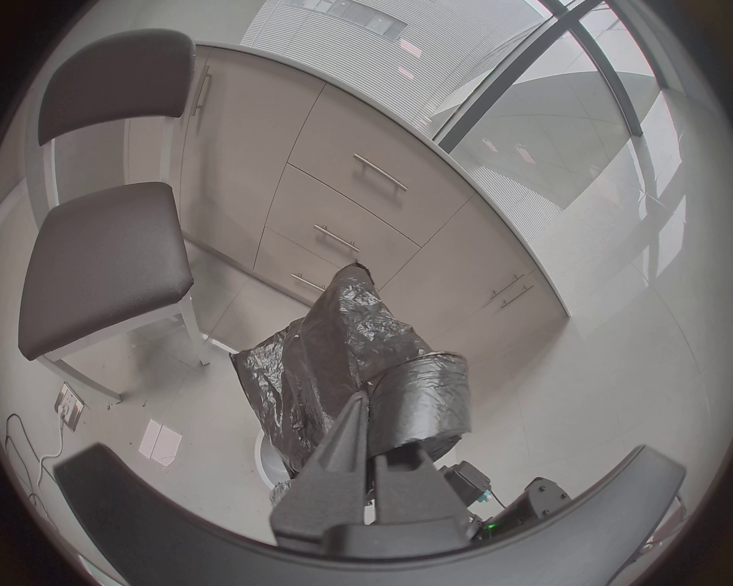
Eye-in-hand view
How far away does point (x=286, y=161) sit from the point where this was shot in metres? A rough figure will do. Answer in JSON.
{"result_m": 0.44}
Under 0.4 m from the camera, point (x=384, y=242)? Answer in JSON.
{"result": false}
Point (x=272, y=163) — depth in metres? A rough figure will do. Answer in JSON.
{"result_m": 0.44}
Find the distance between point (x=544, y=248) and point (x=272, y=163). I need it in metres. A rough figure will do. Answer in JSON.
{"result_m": 1.41}
